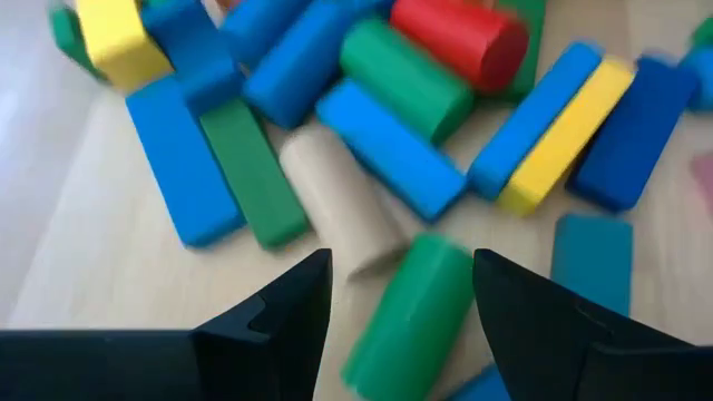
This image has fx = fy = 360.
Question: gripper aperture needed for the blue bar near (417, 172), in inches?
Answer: 1.0 inches

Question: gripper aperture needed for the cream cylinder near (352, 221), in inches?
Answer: 1.1 inches

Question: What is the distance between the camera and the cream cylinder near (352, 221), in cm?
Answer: 13.8 centimetres

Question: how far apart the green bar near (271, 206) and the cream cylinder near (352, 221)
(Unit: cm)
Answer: 4.0 centimetres

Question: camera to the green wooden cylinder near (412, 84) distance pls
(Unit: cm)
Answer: 15.4 centimetres

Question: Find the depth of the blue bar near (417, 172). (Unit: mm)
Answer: 153 millimetres

